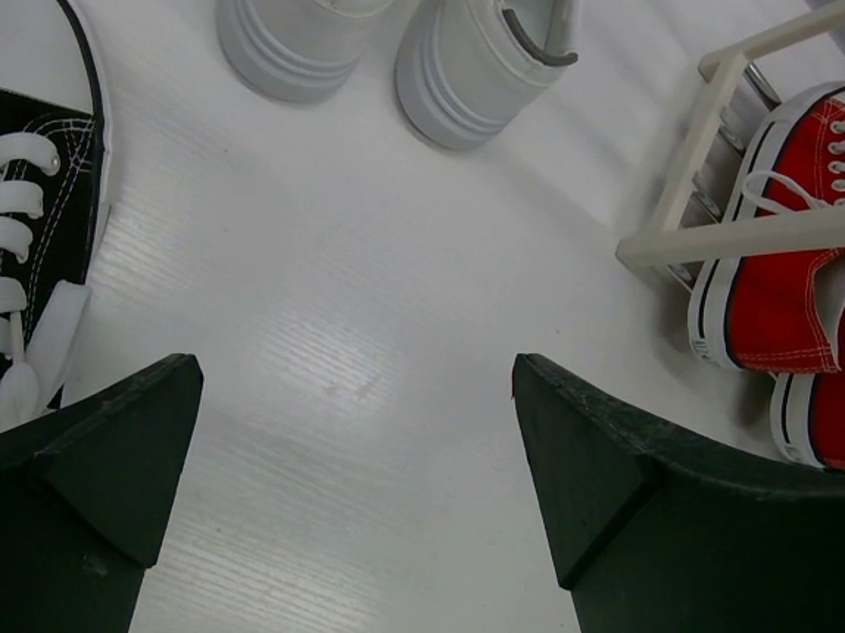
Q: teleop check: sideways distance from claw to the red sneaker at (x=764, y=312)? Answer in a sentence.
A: Measured left/right from the fingertips, the red sneaker at (x=764, y=312) sits 9.4 inches right.
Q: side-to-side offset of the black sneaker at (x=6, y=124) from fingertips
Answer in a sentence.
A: The arm's lateral step to align the jaws with the black sneaker at (x=6, y=124) is 4.7 inches left.
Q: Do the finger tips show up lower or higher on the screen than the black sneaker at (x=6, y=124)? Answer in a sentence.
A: In the image, the finger tips appear lower than the black sneaker at (x=6, y=124).
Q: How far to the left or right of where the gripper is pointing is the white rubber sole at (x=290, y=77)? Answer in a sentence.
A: Seen from the wrist camera, the white rubber sole at (x=290, y=77) is offset from the fingertips by 1.3 inches left.
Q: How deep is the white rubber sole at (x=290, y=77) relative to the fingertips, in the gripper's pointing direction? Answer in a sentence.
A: The along-axis distance from the fingertips to the white rubber sole at (x=290, y=77) works out to 6.5 inches.
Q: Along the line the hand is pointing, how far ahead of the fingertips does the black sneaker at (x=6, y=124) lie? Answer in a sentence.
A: Moving straight along its axis, the tool tip reaches the level of the black sneaker at (x=6, y=124) after 3.4 inches.
